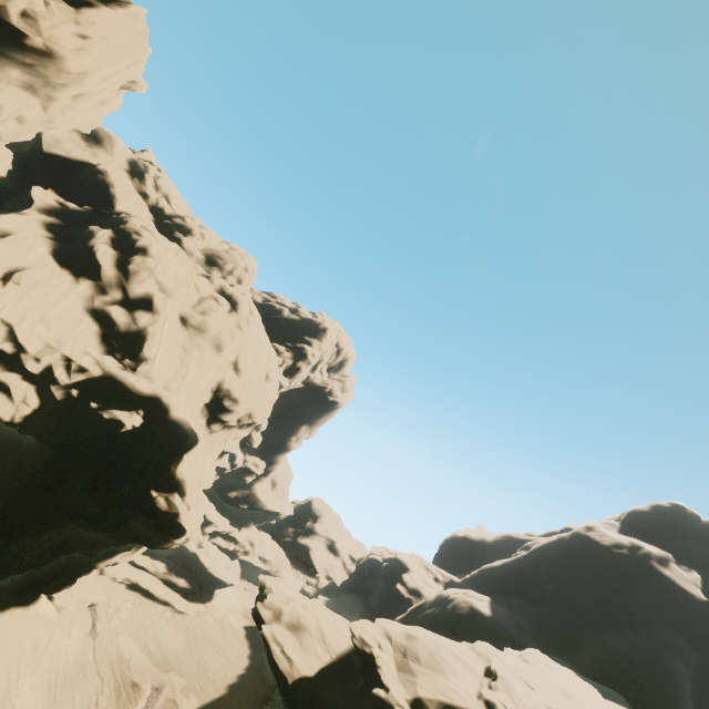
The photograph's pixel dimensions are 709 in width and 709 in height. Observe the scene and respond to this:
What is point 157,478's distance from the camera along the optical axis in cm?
2028

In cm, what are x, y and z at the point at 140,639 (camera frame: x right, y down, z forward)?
(-2234, 2972, 3694)

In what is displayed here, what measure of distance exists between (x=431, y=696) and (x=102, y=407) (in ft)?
73.8

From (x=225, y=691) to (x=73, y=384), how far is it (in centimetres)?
3690

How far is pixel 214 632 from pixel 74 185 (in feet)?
172

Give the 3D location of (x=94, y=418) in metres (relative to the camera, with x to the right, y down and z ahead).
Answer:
(-14.30, 3.51, 19.52)

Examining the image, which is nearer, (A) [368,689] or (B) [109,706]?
(A) [368,689]

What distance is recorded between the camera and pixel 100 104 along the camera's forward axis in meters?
37.1

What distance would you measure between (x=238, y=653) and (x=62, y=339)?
42863mm

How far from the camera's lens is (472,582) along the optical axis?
51094mm

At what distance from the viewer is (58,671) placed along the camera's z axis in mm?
29359

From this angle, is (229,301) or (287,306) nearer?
(229,301)

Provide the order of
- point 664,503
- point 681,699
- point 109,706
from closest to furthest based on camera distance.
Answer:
point 109,706 < point 681,699 < point 664,503

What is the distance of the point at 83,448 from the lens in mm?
18922

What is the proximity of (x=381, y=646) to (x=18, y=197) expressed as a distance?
46190 mm

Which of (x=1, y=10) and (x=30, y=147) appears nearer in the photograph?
(x=1, y=10)

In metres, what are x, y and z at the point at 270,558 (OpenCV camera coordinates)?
(-15.91, 38.88, 67.44)

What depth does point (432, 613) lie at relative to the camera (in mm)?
41438

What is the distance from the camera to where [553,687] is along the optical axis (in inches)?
891

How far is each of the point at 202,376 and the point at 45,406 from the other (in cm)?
1020

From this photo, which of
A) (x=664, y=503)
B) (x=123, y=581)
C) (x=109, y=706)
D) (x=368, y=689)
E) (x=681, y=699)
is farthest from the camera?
(x=664, y=503)

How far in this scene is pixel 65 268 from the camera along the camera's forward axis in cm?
2503

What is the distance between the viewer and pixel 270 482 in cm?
7438
